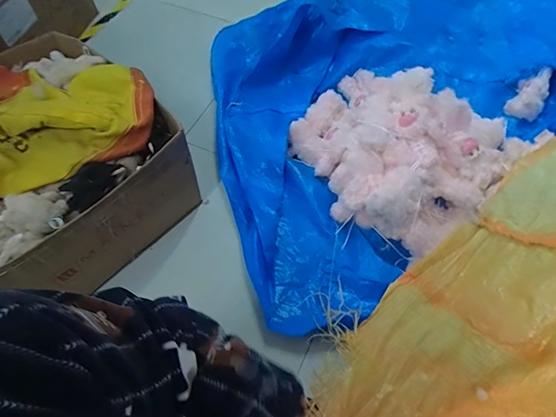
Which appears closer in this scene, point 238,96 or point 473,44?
point 238,96

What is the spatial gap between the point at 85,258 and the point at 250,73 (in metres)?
0.763

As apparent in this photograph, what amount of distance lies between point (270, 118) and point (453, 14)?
832 mm

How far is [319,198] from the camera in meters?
1.026

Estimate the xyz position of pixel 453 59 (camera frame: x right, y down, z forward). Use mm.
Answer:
(591, -507, 1361)

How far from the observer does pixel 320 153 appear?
109.5 centimetres

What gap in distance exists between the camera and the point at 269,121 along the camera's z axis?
3.743 feet

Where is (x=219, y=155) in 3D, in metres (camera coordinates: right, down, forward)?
(-0.174, -0.157, 1.122)

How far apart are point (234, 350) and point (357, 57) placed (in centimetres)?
112.7

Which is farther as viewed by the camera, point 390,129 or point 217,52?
point 217,52

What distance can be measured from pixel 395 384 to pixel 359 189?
561 mm

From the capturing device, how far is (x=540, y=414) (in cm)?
32.5

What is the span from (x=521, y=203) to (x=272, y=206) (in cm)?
60.7

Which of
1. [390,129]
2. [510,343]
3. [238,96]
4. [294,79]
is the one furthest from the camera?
[294,79]

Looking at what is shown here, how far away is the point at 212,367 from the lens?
34.5 cm

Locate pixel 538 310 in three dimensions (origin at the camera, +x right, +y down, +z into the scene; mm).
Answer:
(259, 102, 409)

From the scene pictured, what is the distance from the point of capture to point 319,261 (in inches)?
38.29

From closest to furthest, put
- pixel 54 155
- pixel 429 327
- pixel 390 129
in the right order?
pixel 429 327, pixel 54 155, pixel 390 129

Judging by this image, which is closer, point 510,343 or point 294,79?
point 510,343

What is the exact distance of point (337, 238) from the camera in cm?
97.8

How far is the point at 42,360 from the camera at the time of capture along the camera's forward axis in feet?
0.614

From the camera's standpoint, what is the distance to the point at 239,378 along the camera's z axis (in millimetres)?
338

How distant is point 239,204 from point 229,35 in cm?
72.8
